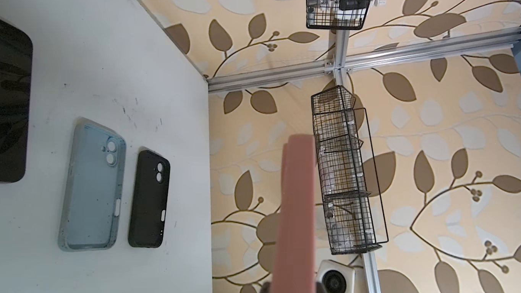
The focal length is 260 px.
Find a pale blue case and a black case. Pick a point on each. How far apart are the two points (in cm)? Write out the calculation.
Pale blue case: pixel (91, 189), depth ≈ 33.3 cm
Black case: pixel (148, 200), depth ≈ 43.9 cm
Difference across the image ≈ 3.6 cm
Depth difference = 43.9 - 33.3 = 10.6 cm
Distance = sqrt(difference across the image^2 + depth difference^2) = sqrt(3.6^2 + 10.6^2) = 11.2 cm
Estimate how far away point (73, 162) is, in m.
0.311
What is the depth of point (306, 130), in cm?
78.6
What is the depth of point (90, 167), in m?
0.335
